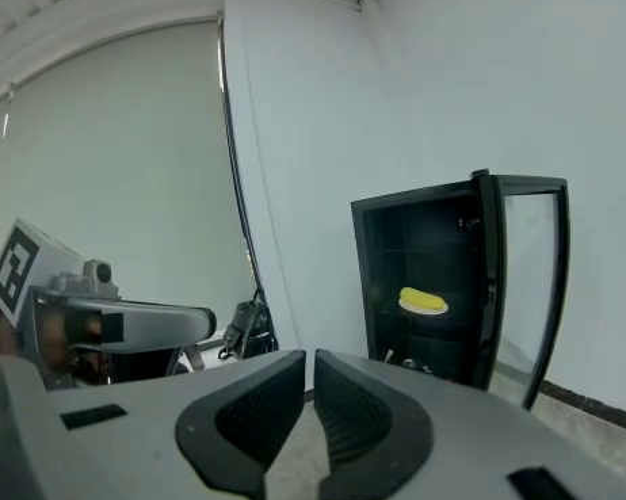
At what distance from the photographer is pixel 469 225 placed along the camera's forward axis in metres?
0.465

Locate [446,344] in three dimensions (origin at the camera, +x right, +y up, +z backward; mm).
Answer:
(559, -398, -723)

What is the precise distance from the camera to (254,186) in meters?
0.938

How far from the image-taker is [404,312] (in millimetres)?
664

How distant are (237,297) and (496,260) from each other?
3.994 feet

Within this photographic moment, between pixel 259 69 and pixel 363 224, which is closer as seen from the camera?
pixel 363 224

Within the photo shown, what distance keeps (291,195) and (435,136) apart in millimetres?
913

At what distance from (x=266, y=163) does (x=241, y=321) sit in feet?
2.716

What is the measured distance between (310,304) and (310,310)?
0.038 m

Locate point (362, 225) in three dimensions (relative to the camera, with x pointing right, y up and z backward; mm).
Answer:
(156, 77, -635)

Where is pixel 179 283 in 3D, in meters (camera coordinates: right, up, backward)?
(-0.777, -0.196, -1.066)

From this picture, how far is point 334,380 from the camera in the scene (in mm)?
86

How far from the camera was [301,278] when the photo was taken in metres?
1.037

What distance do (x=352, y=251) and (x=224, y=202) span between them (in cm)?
78.5

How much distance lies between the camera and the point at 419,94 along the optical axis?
3.270 ft

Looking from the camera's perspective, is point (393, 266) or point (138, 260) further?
point (138, 260)

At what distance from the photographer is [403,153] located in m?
1.193

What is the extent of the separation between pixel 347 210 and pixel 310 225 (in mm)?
224

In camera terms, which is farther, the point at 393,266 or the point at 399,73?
the point at 399,73

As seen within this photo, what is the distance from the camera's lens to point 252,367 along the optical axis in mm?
83

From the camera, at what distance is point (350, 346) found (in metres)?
1.150
